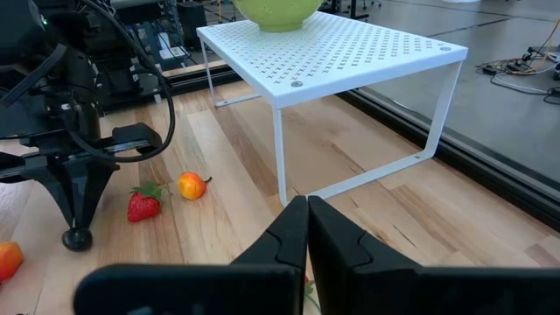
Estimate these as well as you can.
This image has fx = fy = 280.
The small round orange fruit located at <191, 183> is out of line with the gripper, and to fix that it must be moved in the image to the right.
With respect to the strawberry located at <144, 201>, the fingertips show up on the right side of the frame.
